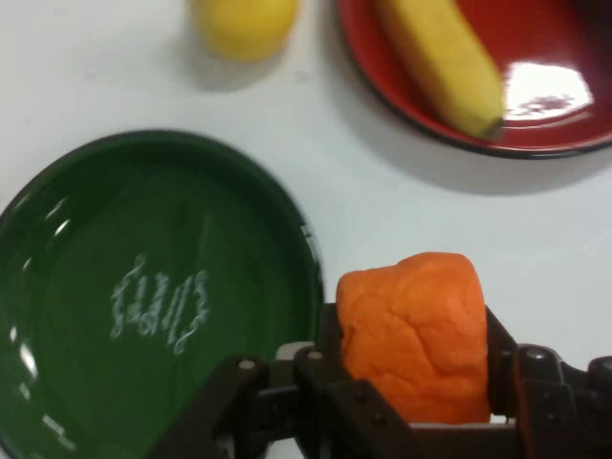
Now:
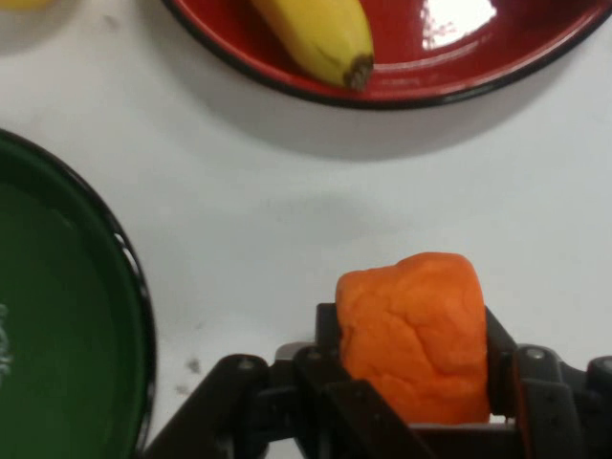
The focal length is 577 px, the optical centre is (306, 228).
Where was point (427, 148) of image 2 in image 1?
[532, 190]
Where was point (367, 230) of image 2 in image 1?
[480, 246]
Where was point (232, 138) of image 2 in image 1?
[383, 167]
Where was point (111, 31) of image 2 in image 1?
[301, 83]
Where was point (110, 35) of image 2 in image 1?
[300, 86]
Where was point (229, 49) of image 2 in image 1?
[396, 104]
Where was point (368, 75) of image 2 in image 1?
[499, 131]
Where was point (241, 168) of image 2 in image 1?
[387, 190]
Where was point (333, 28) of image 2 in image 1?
[477, 96]
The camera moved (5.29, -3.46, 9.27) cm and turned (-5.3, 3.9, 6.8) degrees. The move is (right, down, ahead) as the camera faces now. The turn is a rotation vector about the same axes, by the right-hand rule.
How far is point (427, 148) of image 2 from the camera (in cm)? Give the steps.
Same point in image 1: (532, 190)
Lens distortion: small
Corrected for the turn = (532, 190) rotated by (5.3, -3.9, -6.8) degrees = (481, 114)
Disparity in x = 481 − 427 = 54 px
Pixels from centre = 481 − 306 = 175 px
Depth = (focal length × move right − pixels from centre × move ahead) / disparity = (577 × 5.29 − 175 × 9.27) / 54 = (3052.33 − 1622.25) / 54 = 1430.08 / 54 = 26.5 cm
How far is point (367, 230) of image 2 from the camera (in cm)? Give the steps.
Same point in image 1: (480, 246)
Lens distortion: small
Corrected for the turn = (480, 246) rotated by (5.3, -3.9, -6.8) degrees = (436, 175)
Disparity in x = 436 − 367 = 69 px
Pixels from centre = 436 − 306 = 130 px
Depth = (focal length × move right − pixels from centre × move ahead) / disparity = (577 × 5.29 − 130 × 9.27) / 69 = (3052.33 − 1205.1) / 69 = 1847.23 / 69 = 26.8 cm
